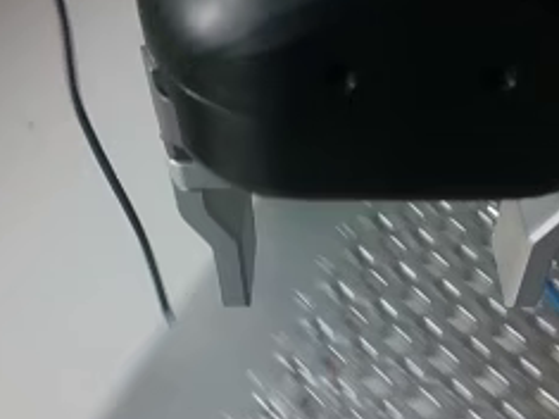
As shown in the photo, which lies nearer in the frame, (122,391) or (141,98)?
(122,391)

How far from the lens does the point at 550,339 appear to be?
281mm

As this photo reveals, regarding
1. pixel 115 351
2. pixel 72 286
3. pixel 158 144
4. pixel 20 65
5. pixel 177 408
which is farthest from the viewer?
pixel 20 65

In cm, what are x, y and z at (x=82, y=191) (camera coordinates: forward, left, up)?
(37.5, 10.0, 0.9)

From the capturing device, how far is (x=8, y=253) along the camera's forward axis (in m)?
0.355

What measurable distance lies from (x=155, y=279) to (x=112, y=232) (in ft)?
0.124

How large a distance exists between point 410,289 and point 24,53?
0.281 metres

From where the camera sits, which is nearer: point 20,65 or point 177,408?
point 177,408

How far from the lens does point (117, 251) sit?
34.7 centimetres

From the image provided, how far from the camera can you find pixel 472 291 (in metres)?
0.300

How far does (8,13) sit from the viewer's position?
0.475 m

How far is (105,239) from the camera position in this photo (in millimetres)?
353

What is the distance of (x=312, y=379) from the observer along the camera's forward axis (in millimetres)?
287

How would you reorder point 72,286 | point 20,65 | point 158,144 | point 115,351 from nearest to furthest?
point 115,351, point 72,286, point 158,144, point 20,65

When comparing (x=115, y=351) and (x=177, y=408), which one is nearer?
(x=177, y=408)

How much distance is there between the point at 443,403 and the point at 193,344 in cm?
10.7

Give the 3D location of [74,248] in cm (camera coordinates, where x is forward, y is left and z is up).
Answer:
(35.2, 9.7, -1.9)

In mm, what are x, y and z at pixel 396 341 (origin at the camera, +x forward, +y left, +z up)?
(291, -48, -54)

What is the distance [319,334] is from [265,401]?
0.118 feet

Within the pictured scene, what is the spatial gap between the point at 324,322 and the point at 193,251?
76 mm

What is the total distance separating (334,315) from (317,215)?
0.054 meters

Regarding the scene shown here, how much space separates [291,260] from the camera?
12.74 inches

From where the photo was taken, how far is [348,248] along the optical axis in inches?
12.71
